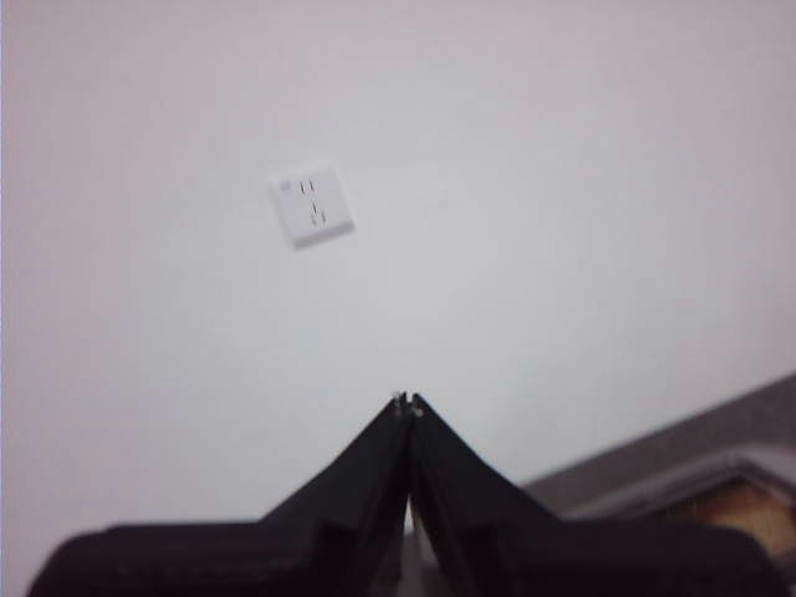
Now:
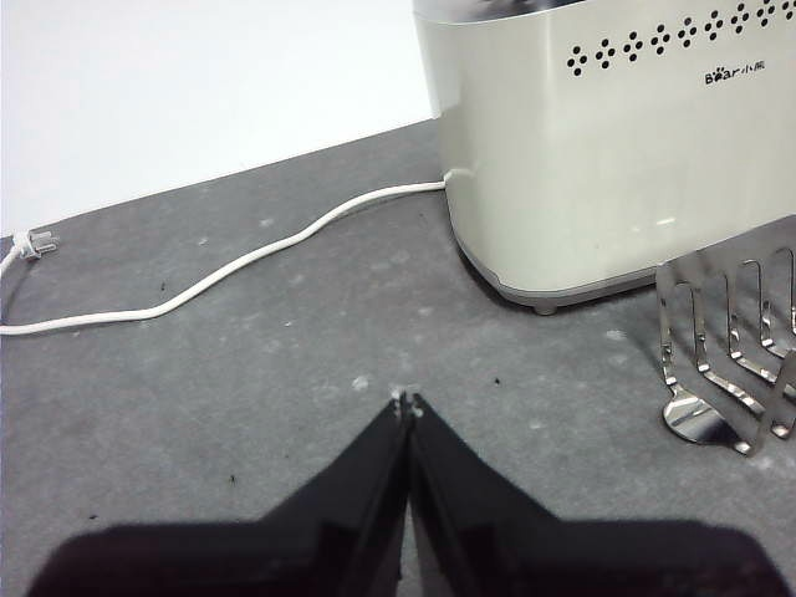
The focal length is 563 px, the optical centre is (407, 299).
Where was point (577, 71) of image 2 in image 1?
out of view
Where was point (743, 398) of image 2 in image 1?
out of view
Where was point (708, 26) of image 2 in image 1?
out of view
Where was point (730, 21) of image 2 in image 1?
out of view
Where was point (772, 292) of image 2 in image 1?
out of view
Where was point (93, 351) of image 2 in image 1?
out of view
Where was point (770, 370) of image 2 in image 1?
out of view
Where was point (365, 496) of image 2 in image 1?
on the gripper
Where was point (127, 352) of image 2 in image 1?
out of view
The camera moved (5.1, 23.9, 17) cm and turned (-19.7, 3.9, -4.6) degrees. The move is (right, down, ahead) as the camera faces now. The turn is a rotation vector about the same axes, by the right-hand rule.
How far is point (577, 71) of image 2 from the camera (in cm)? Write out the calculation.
Same point in image 1: out of view, so can't triangulate
Depth by eye: about 25.7 cm
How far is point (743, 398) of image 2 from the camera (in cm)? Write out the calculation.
Same point in image 1: out of view, so can't triangulate
Depth by eye: about 26.1 cm
